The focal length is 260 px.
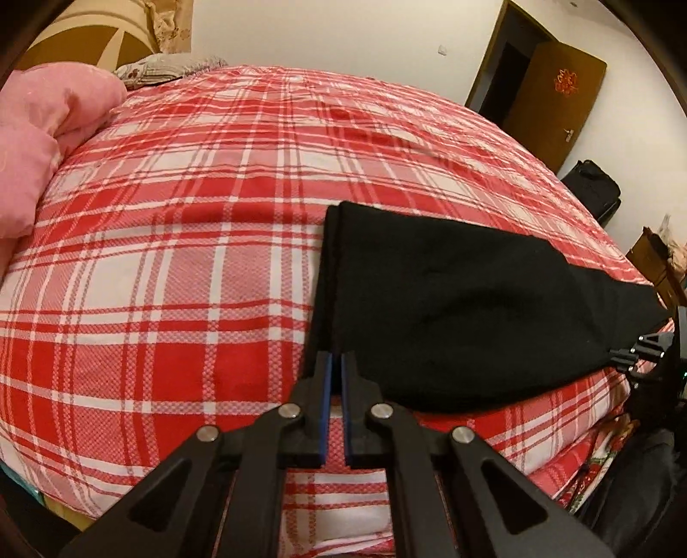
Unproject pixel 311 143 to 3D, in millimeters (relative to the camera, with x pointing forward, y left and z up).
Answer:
(285, 30, 184)

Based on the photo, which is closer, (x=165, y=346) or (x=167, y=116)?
(x=165, y=346)

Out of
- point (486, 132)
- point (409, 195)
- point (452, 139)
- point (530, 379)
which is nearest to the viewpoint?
point (530, 379)

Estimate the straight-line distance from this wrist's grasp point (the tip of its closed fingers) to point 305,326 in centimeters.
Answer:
2.9

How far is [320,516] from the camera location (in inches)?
4.03

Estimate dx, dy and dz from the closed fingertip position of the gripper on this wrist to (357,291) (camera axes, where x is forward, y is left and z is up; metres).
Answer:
(0.027, -0.013, 0.036)

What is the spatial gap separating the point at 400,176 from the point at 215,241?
21.6cm

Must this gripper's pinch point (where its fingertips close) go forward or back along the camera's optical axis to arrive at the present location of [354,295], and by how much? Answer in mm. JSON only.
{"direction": "forward", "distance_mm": 25}

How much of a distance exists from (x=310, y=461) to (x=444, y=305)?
0.427ft

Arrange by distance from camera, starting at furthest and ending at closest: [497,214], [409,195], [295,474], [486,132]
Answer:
[486,132]
[497,214]
[409,195]
[295,474]

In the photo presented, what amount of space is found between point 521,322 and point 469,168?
343 millimetres

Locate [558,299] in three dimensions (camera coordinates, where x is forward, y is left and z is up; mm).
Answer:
(197, -228, -7)

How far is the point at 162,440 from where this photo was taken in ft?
0.324

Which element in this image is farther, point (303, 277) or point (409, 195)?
point (409, 195)

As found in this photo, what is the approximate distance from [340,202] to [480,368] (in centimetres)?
15.7

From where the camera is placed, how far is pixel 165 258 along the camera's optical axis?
0.494 ft

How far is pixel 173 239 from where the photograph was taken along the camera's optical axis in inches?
6.24

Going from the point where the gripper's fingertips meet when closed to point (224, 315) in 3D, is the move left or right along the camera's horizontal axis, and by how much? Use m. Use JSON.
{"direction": "left", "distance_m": 0.064}

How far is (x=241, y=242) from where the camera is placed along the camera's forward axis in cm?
16.9

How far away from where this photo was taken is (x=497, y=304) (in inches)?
6.86

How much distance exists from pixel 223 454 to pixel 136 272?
0.463 feet

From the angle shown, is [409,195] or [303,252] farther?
[409,195]

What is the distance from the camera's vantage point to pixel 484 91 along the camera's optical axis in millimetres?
2788

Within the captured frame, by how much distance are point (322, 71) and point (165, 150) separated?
1140 millimetres

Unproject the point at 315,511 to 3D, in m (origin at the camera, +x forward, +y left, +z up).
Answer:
(0.103, 0.011, -0.116)

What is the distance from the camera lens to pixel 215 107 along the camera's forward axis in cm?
34.5

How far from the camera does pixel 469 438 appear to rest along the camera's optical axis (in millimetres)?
63
